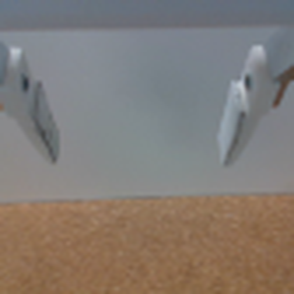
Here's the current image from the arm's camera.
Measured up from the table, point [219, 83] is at 154 millimeters.
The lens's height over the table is 336 millimeters.
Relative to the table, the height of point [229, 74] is 164 millimeters.
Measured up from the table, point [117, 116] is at 121 millimeters.
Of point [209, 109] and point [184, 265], point [209, 109] is higher.
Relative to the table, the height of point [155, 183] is 23 millimeters.
